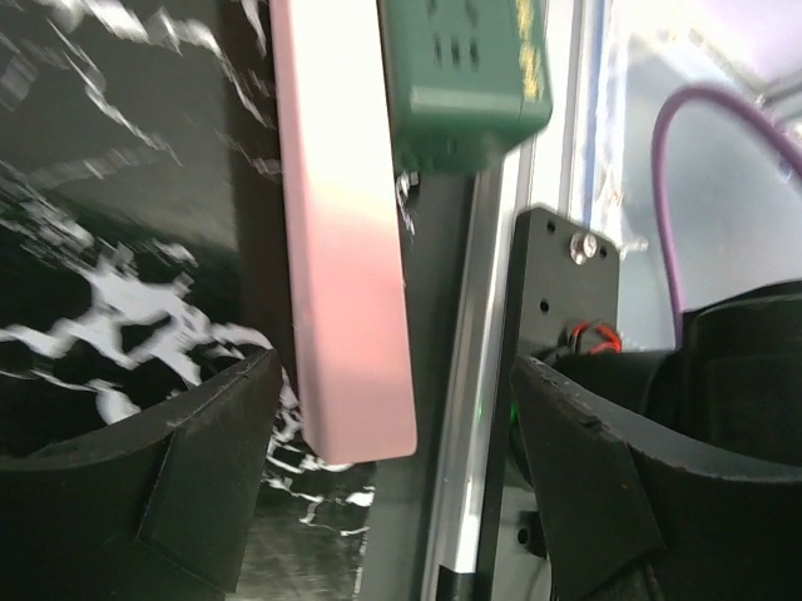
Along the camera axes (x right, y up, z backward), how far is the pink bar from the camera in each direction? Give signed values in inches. (-0.6, -0.4, -5.4)
